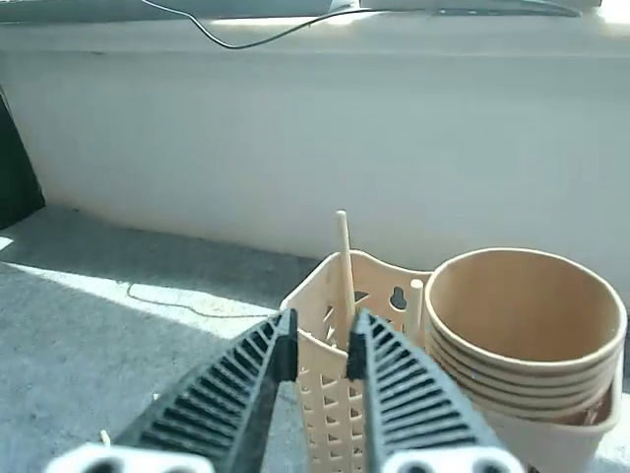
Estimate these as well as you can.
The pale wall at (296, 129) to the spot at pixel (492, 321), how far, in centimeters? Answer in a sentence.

As the crow flies, the pale wall at (296, 129) to the spot at pixel (492, 321) is 32.4 centimeters.

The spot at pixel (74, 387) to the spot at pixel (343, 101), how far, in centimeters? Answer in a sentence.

As the crow flies, the spot at pixel (74, 387) to the spot at pixel (343, 101) is 36.3 centimeters.

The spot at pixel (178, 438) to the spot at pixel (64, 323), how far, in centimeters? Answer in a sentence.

As the crow flies, the spot at pixel (178, 438) to the spot at pixel (64, 323) is 46.7 centimeters.

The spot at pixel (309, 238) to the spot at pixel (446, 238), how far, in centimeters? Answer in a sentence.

As the crow flies, the spot at pixel (309, 238) to the spot at pixel (446, 238) is 16.8 centimeters.

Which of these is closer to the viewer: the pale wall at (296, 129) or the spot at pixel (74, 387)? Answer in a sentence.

Between the spot at pixel (74, 387) and the pale wall at (296, 129), the nearer to the camera turns out to be the spot at pixel (74, 387).

